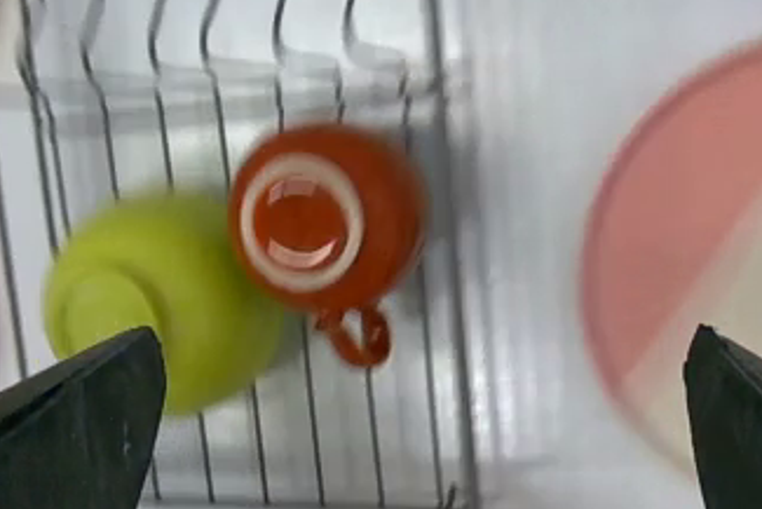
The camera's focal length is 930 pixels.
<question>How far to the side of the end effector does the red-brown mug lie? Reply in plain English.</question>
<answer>4.3 cm left, roughly.</answer>
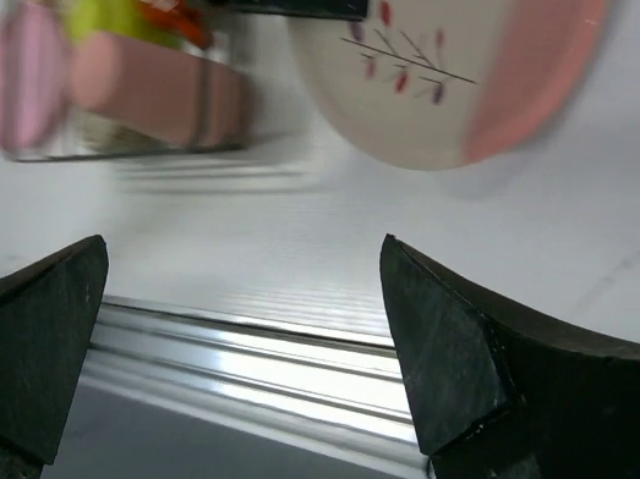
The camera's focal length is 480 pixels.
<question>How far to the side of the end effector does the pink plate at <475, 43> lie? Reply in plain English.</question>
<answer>14.0 cm right, roughly.</answer>
